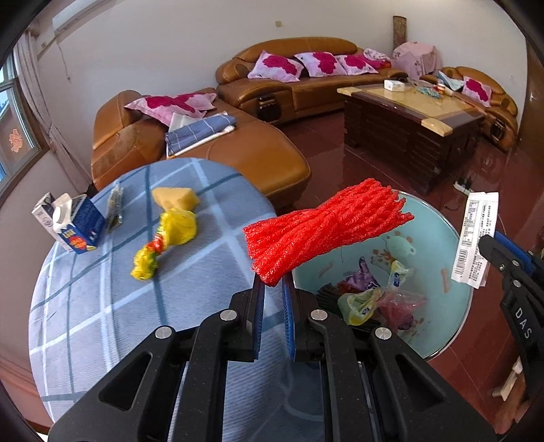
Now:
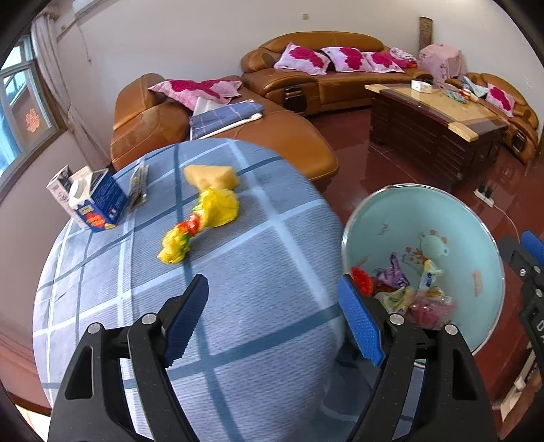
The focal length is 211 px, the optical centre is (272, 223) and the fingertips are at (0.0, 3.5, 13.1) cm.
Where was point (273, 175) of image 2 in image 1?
[230, 193]
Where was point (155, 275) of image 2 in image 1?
[130, 290]
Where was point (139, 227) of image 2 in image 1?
[116, 247]
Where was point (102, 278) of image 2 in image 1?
[87, 295]
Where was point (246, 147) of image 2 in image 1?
[208, 166]
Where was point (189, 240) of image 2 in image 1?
[156, 258]
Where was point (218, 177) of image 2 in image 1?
[179, 199]
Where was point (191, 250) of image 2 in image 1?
[159, 266]
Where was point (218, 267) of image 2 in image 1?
[181, 281]
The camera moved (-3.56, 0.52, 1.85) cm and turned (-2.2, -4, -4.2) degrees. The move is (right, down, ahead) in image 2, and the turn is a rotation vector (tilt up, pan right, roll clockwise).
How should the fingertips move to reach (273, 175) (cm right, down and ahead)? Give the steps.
In image 1: (230, 193)
Lens distortion: too large to triangulate
Depth ≈ 26.2 cm
Right of the camera ≈ 0.2 cm
Down from the camera ≈ -6.1 cm
Offset = (right, down, depth) - fingertips = (0.2, -6.1, 26.2) - (0.0, 3.5, 13.1) = (0.2, -9.6, 13.1) cm
Would closing now pinch that exact spot? no
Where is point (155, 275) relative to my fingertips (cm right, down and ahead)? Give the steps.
In image 1: (130, 290)
Lens distortion: too large to triangulate
Depth ≈ 20.6 cm
Right of the camera ≈ -13.3 cm
Down from the camera ≈ 5.8 cm
Offset = (right, down, depth) - fingertips = (-13.3, 5.8, 20.6) - (0.0, 3.5, 13.1) = (-13.3, 2.3, 7.5) cm
Would closing now pinch that exact spot? no
